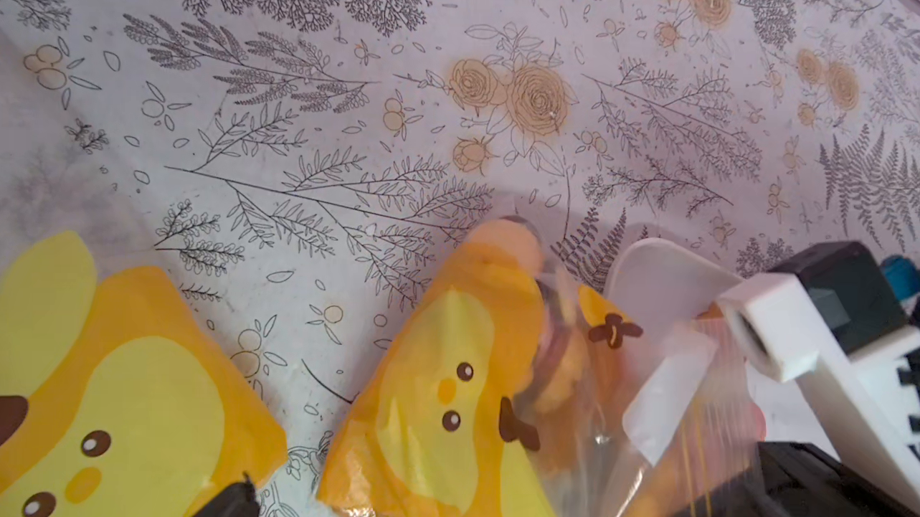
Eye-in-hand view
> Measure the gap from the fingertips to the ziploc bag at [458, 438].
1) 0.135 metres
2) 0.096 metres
2
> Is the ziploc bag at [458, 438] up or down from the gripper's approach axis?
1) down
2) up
1
